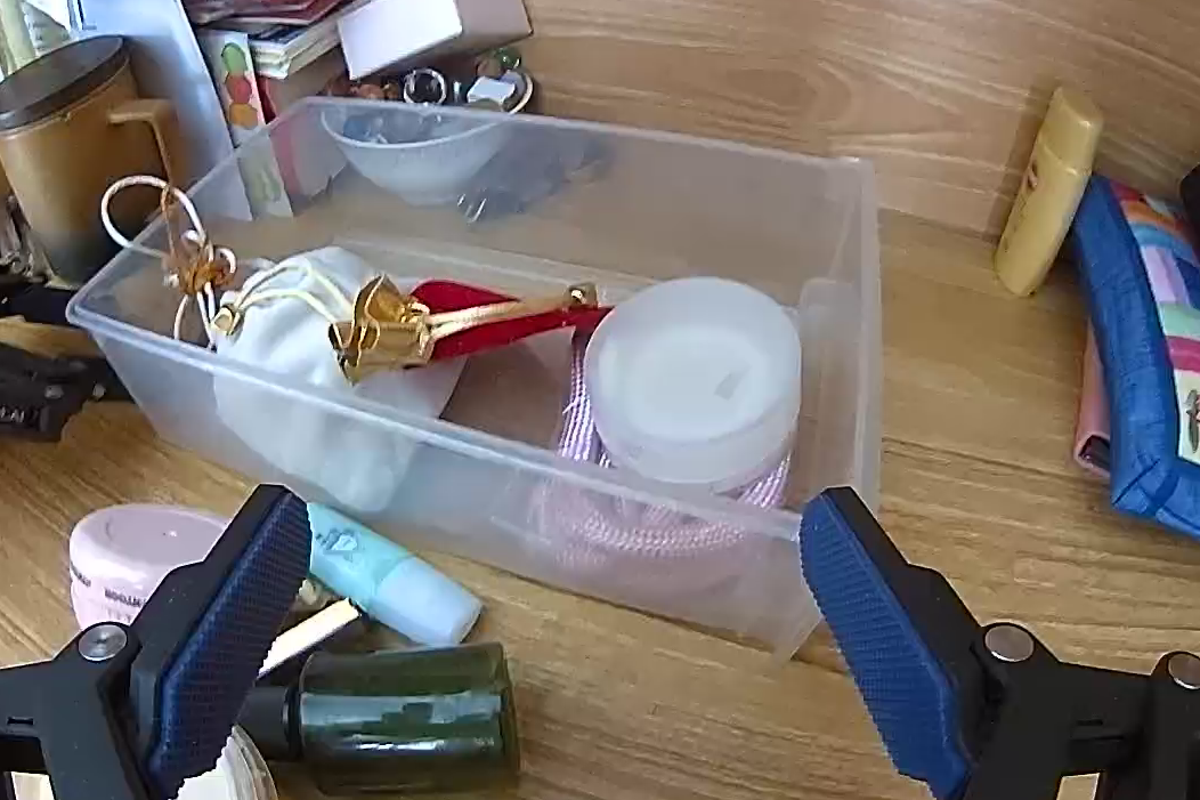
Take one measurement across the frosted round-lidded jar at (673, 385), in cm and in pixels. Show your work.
True span: about 6.3 cm
Opposite edges: (585, 385), (800, 385)
Apparent span = 800 - 585 = 215 px
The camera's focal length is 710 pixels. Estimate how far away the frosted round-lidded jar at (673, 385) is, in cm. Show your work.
Depth = focal length * true span / apparent span = 710 * 6.3 / 215 = 20.8 cm
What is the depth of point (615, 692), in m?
0.181
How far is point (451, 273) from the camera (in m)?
0.318
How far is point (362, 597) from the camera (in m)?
0.195
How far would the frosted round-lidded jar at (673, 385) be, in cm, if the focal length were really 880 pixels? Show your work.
Depth = focal length * true span / apparent span = 880 * 6.3 / 215 = 25.8 cm
